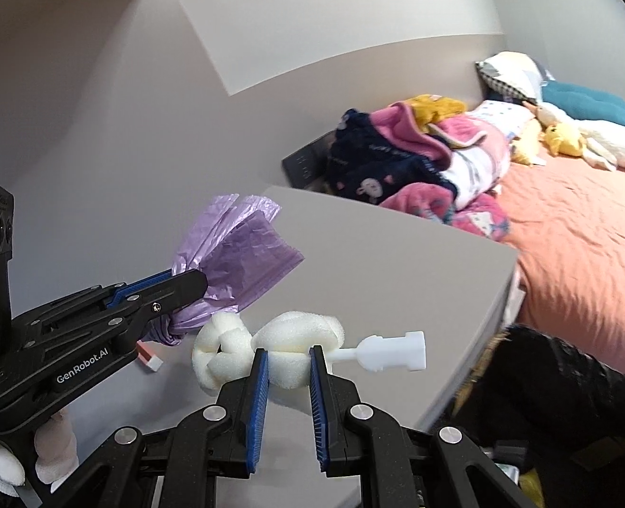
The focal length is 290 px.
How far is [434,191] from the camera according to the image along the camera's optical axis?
1.522 feet

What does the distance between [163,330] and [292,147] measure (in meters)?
0.553

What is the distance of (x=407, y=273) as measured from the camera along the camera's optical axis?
311 mm

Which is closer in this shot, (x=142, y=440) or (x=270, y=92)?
(x=142, y=440)

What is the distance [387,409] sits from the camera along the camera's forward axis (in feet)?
0.675

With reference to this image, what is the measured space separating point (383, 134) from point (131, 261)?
0.543 meters

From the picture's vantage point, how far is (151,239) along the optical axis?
1.580 feet

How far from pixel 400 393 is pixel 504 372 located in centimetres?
22.8

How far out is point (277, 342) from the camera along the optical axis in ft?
0.405

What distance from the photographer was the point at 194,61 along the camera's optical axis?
1.385 feet

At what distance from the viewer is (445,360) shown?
220 millimetres

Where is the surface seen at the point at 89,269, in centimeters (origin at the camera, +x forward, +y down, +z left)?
(41.0, 1.7, 39.6)

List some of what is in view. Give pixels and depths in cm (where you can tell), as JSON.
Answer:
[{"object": "bag", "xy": [237, 255], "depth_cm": 16.8}, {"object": "black liner", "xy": [574, 412]}]

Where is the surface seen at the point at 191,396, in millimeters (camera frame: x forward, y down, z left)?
(271, 154, 132)

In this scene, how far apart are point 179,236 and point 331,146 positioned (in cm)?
40.8

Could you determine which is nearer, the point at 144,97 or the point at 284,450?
the point at 284,450

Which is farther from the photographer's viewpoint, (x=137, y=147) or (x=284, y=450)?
(x=137, y=147)

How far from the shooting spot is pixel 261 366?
0.104 metres
